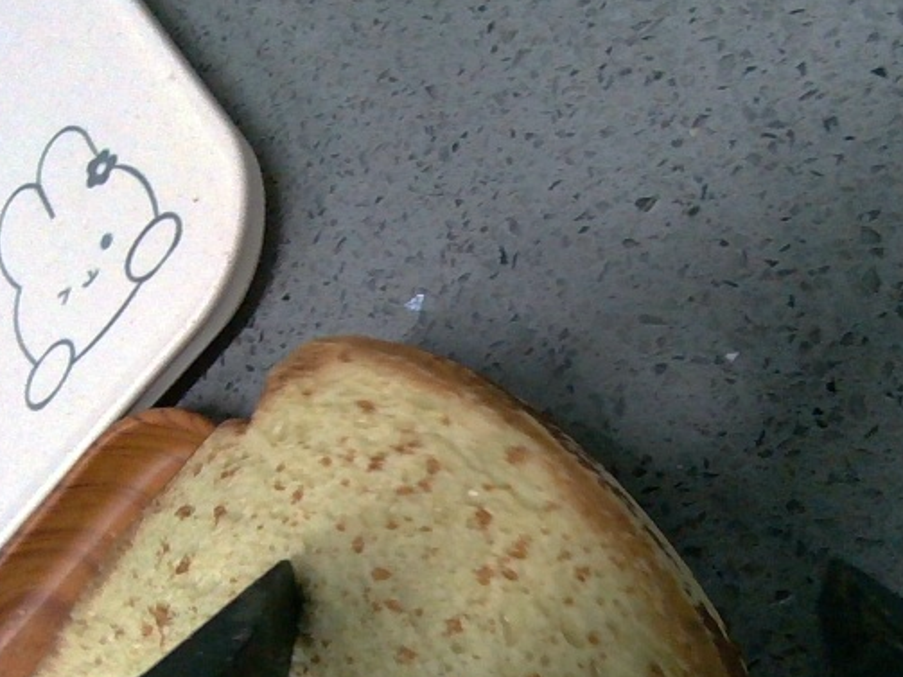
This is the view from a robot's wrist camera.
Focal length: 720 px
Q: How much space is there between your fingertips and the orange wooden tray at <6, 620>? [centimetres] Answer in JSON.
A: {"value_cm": 15.4}
